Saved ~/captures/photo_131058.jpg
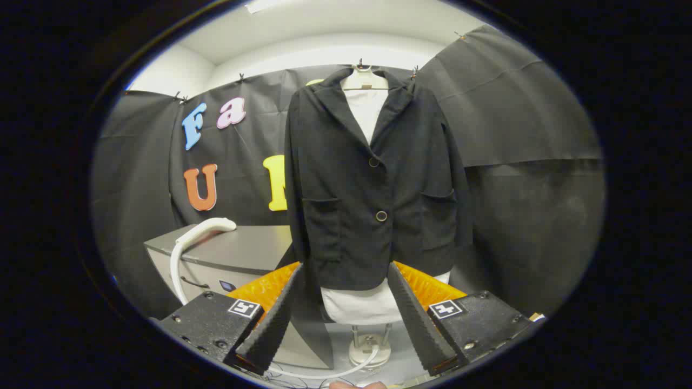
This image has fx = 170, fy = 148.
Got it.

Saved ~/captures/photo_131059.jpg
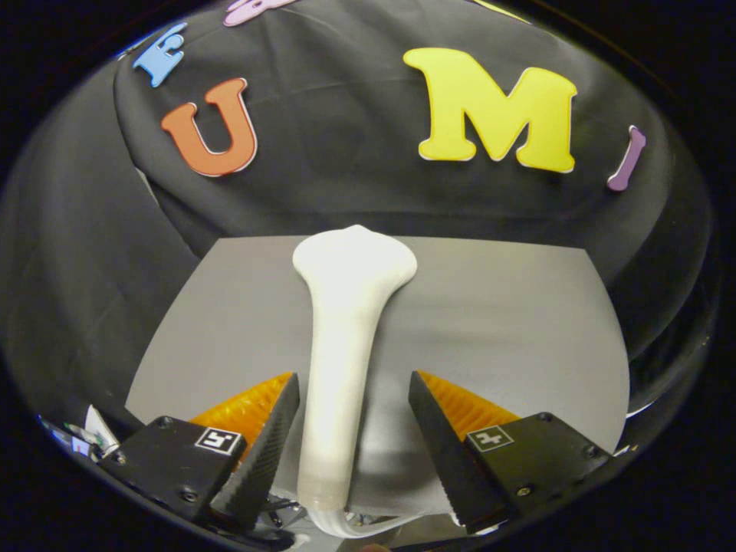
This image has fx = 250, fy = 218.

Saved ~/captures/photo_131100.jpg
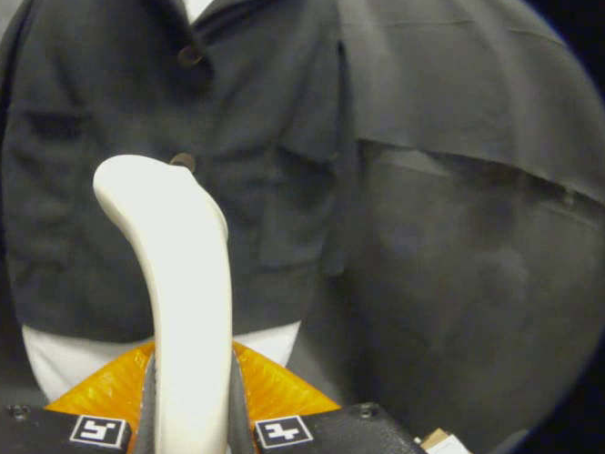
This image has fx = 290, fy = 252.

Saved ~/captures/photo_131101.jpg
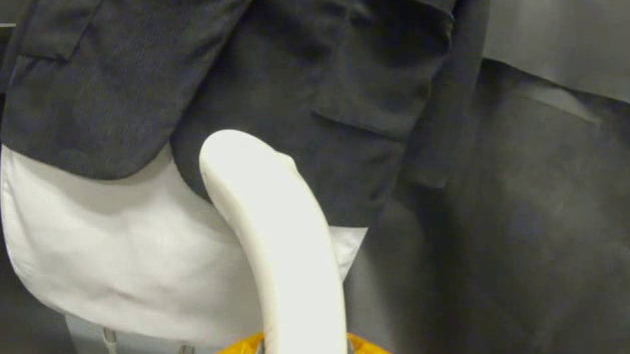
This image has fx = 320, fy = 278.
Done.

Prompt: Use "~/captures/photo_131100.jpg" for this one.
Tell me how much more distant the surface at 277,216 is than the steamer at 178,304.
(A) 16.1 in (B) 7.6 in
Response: (B)

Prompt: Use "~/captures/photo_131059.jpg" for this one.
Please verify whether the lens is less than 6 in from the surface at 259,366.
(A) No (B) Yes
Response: (A)

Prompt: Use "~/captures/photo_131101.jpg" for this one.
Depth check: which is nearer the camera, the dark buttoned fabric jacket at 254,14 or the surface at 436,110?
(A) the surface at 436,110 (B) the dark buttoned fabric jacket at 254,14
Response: (B)

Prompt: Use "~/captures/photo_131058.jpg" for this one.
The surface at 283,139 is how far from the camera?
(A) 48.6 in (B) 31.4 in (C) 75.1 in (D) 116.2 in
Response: (B)

